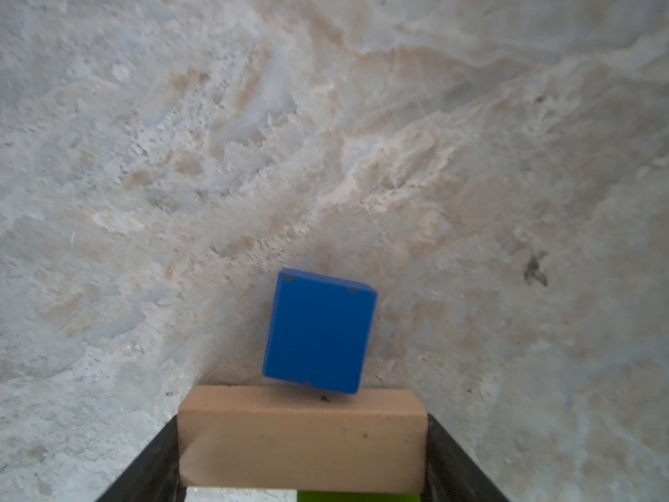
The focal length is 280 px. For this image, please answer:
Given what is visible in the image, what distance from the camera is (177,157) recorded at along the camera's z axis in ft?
0.296

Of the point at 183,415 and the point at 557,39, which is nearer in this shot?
the point at 183,415

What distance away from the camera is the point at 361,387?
0.099 metres

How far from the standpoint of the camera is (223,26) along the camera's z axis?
91 mm

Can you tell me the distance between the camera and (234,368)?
9.4 centimetres

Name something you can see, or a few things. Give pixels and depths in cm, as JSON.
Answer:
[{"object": "dark-blue cube", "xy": [320, 331], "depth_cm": 8.2}]

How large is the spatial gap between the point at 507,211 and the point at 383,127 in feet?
0.161

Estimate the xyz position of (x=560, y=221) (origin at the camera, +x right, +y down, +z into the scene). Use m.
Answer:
(0.074, -0.008, 0.103)

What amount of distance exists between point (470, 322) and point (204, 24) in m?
0.127

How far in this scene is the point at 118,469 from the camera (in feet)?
0.299

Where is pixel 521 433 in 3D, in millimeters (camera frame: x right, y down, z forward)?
(66, 61, 105)

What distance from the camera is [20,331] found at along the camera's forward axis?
0.283 ft

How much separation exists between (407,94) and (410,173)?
0.023 metres

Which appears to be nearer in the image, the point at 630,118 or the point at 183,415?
the point at 183,415

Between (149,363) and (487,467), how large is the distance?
12.7 cm

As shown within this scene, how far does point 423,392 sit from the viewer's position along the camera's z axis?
0.101 meters

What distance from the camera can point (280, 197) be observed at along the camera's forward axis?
94 mm
